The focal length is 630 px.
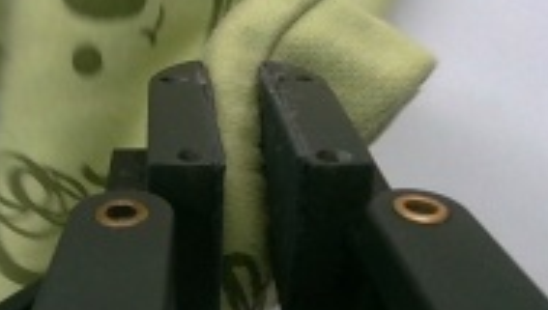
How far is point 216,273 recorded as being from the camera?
0.084 metres

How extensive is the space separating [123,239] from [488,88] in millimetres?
138

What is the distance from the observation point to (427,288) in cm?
6.4

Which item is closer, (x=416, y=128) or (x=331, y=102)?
(x=331, y=102)

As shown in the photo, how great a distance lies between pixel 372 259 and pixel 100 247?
0.103 ft

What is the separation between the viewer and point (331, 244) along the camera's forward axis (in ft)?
0.272

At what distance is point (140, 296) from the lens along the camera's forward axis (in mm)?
60

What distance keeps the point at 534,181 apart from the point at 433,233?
100mm

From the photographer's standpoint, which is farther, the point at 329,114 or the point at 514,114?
the point at 514,114

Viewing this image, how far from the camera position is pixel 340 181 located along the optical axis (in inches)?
3.18

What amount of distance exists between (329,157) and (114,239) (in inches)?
1.18

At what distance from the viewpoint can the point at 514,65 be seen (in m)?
0.186

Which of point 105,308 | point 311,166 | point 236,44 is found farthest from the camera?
point 236,44

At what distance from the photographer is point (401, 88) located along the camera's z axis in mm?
124

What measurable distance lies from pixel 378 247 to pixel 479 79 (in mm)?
121

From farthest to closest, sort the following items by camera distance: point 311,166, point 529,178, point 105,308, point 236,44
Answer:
point 529,178, point 236,44, point 311,166, point 105,308

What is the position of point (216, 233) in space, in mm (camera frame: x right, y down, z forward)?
(-8, 10, 83)

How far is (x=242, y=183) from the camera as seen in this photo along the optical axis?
0.333 ft

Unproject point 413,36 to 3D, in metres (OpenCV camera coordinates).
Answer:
(0.040, -0.035, 0.192)

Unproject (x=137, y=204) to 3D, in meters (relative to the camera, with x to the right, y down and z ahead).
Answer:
(-0.017, 0.006, 0.075)

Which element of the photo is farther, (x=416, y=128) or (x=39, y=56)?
(x=416, y=128)

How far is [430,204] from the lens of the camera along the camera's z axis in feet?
0.262
